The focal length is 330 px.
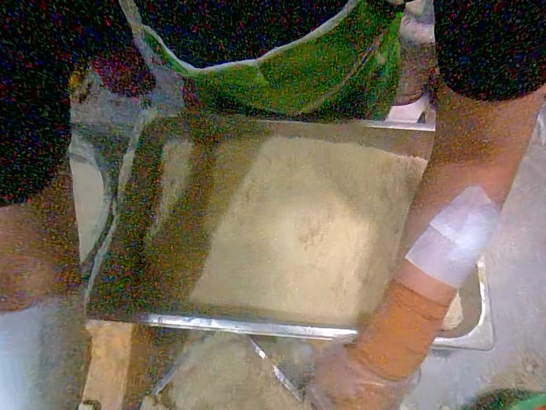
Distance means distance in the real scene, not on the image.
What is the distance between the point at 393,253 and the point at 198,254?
12.50 inches

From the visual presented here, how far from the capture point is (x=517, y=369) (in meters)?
0.48

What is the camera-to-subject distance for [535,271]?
1.854ft

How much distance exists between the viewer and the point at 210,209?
1.882 feet

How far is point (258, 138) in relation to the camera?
0.58m

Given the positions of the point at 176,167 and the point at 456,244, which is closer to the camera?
the point at 456,244

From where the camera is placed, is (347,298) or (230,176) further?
(230,176)

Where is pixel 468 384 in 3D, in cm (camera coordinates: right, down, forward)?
(29.1, 26.8, 48.0)

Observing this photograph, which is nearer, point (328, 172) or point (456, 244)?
point (456, 244)

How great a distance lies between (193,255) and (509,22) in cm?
49.3

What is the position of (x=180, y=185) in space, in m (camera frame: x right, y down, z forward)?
(-0.155, -0.033, 0.567)

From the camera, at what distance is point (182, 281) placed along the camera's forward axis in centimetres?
53.1

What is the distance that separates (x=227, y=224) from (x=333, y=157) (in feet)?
0.71

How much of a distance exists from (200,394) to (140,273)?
0.19m

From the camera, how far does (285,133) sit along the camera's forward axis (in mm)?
567

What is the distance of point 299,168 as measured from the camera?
1.848 feet

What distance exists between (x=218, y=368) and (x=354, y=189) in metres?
0.34

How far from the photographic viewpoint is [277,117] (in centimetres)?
53.5

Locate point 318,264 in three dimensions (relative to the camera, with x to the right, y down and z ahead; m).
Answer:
(0.072, 0.094, 0.520)

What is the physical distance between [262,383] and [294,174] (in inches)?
12.48

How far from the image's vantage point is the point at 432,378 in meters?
0.49
